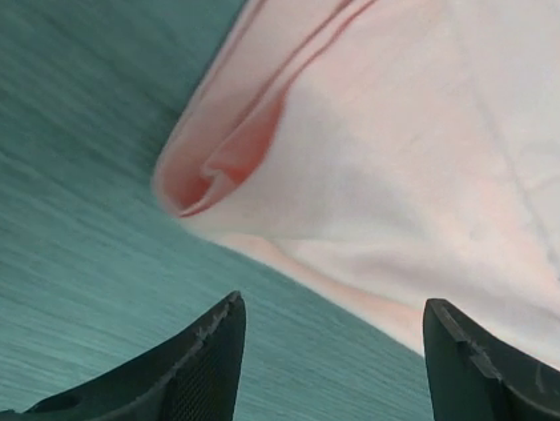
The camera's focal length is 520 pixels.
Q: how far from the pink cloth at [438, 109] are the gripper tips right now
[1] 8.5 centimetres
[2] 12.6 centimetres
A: [2]
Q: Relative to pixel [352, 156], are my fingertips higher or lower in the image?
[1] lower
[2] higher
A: [1]
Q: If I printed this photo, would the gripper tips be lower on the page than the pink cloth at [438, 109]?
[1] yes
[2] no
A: [1]
